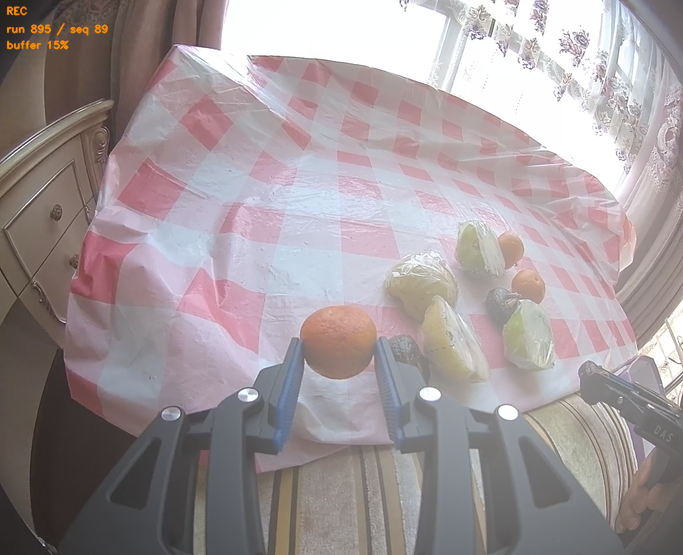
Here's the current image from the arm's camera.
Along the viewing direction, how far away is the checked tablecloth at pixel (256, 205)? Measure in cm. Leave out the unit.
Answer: 25.8
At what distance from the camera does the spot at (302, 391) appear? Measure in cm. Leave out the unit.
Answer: 14.4
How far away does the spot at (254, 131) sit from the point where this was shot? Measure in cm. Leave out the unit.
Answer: 29.6
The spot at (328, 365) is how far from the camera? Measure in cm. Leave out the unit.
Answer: 11.1
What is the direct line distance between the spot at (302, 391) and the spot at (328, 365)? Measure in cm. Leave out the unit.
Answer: 4.6
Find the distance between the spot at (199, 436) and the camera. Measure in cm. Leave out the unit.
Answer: 6.1
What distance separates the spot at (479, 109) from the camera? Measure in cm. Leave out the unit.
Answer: 50.1
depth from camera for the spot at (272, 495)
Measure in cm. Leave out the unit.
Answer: 9.9
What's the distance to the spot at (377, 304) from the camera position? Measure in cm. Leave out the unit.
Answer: 20.1
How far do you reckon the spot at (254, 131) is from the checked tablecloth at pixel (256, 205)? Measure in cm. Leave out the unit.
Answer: 12.8
